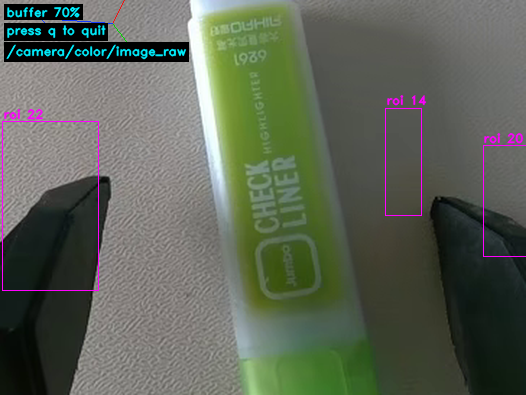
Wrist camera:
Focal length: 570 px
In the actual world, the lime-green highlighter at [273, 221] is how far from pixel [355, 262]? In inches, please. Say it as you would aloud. One inch
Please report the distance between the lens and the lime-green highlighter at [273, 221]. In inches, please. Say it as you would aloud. Four inches
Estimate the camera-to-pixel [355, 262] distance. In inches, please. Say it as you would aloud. Five inches
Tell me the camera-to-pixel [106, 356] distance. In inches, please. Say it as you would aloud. Five inches
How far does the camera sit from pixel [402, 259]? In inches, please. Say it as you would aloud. Five inches
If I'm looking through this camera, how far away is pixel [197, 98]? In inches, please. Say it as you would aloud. Five inches
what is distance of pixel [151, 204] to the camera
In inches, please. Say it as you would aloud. Five inches
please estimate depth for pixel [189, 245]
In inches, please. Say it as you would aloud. Five inches
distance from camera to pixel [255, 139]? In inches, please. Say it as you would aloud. Four inches
